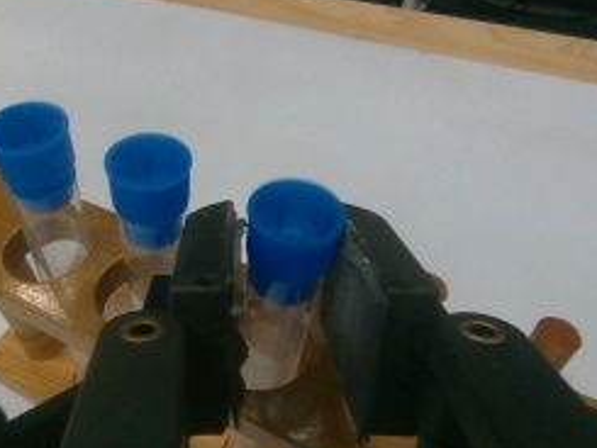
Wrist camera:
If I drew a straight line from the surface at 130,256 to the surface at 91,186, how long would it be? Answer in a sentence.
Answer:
Taking depth into account, the surface at 130,256 and the surface at 91,186 are 19.0 cm apart.
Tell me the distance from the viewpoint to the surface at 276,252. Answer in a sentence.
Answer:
The camera depth at the surface at 276,252 is 7.5 cm.
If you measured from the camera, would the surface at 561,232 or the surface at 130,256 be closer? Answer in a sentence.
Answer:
For the surface at 561,232 versus the surface at 130,256, closer to the camera is the surface at 130,256.
